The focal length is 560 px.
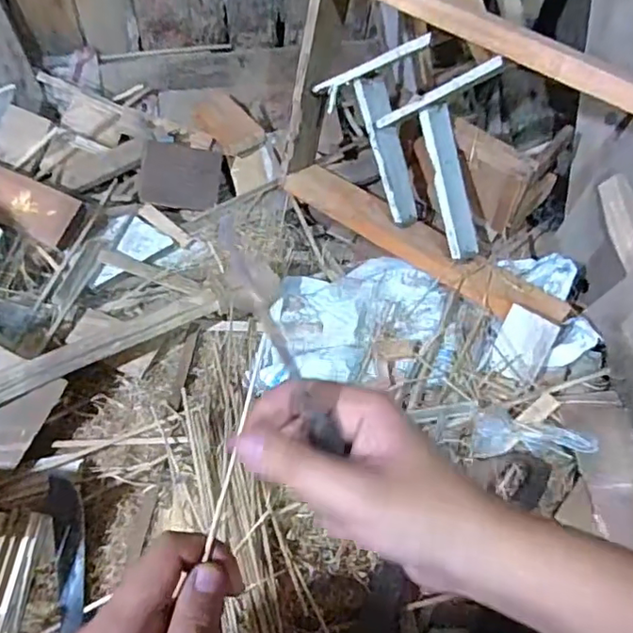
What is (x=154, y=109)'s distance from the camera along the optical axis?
129.2cm

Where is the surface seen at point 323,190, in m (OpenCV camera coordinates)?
(0.015, -0.254, 1.147)

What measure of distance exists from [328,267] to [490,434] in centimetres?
47.1

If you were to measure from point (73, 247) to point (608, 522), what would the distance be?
1039mm

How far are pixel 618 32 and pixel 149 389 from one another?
1.043 meters

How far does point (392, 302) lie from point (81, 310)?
0.566 meters

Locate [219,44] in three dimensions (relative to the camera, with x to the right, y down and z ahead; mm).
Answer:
(-228, -641, 1356)

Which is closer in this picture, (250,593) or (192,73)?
(250,593)

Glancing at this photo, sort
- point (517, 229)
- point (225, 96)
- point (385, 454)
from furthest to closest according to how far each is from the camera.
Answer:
1. point (225, 96)
2. point (517, 229)
3. point (385, 454)

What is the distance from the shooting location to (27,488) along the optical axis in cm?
81.2

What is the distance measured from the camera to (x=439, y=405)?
89.8 cm

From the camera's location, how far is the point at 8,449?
832mm

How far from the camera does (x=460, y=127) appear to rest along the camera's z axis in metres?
1.036

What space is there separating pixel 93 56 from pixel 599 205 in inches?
44.11

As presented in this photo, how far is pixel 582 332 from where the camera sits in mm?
933

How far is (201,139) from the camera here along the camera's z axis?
1.232 m

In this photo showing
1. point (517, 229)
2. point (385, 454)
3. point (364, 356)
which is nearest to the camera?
point (385, 454)

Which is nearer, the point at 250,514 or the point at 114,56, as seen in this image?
the point at 250,514

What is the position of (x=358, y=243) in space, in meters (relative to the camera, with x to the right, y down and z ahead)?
(0.086, -0.148, 1.141)

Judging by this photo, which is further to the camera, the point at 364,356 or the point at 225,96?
the point at 225,96

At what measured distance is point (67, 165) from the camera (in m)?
1.187

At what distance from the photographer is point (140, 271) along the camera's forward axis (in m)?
1.098

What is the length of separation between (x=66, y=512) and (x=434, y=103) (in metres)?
0.856
